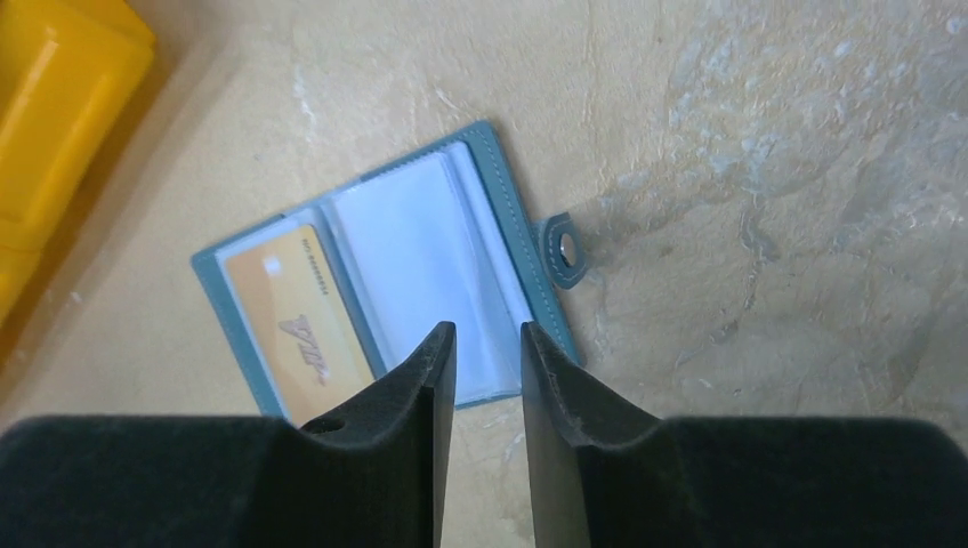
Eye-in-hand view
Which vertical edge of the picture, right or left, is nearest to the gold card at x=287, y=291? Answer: Left
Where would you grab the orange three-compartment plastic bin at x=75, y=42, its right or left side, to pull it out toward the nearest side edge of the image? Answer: Left
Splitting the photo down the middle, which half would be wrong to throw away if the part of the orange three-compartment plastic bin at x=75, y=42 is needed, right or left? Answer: Left
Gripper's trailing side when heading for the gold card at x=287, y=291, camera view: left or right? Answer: Right
